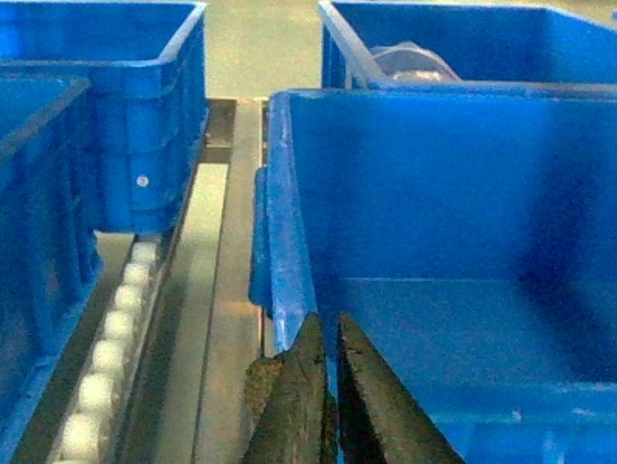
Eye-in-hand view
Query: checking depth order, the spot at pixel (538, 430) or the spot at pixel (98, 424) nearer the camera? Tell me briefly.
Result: The spot at pixel (538, 430) is nearer the lens.
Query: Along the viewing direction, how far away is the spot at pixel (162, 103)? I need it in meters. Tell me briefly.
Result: The depth is 0.534 meters.
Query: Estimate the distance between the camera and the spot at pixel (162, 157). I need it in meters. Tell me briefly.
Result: Looks like 0.559 meters.
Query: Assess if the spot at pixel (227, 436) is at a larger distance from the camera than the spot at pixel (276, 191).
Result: Yes
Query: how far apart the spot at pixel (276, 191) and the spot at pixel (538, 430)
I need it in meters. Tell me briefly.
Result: I get 0.163 meters.
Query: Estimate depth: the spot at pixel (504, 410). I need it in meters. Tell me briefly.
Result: The spot at pixel (504, 410) sits about 0.173 meters away.
